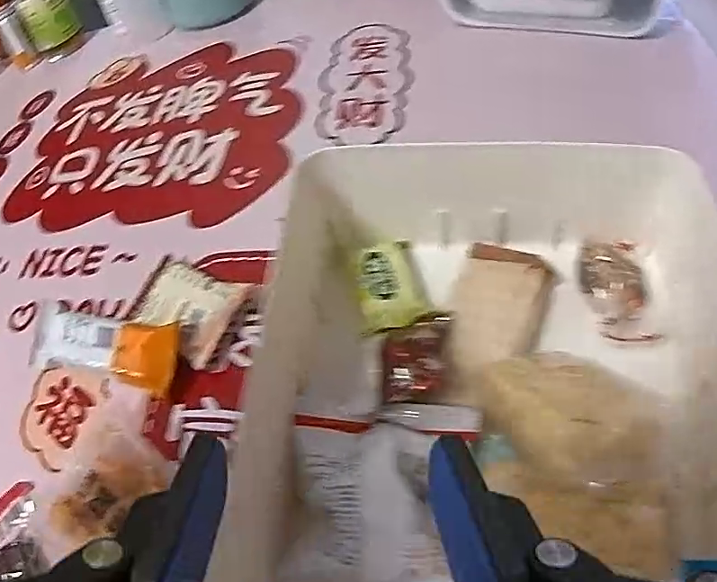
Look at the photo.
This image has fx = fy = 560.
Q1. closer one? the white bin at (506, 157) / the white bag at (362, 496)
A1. The nearer one is the white bag.

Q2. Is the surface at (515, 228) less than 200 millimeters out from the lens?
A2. Nope

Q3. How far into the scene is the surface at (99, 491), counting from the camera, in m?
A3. That's 0.259 meters.

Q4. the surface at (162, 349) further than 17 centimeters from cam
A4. Yep

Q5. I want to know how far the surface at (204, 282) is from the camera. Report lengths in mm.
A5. It's about 364 millimeters away.

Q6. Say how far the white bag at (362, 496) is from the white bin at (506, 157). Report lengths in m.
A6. Straight line: 0.203 meters.

